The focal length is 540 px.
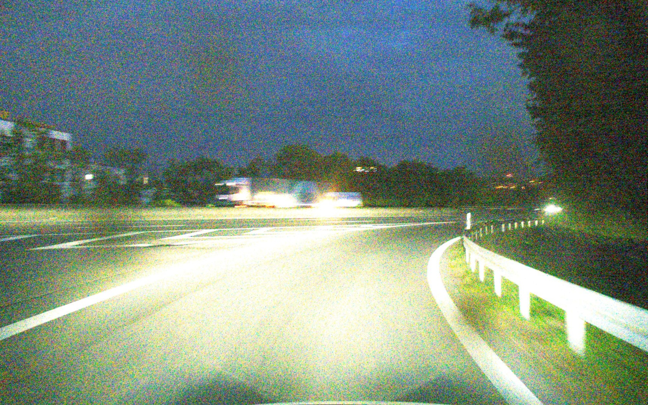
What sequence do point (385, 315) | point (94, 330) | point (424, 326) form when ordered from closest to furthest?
point (94, 330) < point (424, 326) < point (385, 315)

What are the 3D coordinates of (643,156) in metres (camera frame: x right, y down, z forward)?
(6.25, -0.81, 10.83)

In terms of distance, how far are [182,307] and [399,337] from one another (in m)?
2.98

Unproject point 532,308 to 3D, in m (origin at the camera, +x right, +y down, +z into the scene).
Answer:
(3.18, 1.63, 8.54)

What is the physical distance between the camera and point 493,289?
9.93 metres

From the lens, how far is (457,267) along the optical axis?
14.2 m

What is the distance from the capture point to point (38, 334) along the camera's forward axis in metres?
5.65

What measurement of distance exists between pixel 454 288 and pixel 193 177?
67290mm

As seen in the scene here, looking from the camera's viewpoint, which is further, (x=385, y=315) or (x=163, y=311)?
(x=385, y=315)

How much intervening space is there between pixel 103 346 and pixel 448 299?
5.63 m

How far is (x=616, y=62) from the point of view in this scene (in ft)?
35.9

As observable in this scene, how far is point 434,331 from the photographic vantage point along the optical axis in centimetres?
663

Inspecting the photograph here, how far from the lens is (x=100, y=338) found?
562cm

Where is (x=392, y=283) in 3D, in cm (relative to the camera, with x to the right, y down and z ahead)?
(124, 158, 1069)

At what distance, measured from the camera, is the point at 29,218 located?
101 ft

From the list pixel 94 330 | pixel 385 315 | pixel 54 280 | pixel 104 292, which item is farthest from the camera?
pixel 54 280

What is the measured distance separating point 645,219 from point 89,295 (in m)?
11.4

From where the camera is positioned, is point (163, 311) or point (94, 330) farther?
point (163, 311)

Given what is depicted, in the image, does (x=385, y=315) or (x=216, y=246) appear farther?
(x=216, y=246)

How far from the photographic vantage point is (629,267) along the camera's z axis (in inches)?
404

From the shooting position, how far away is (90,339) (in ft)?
18.4

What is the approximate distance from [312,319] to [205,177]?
68476 millimetres

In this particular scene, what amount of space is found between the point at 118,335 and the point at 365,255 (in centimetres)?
1051
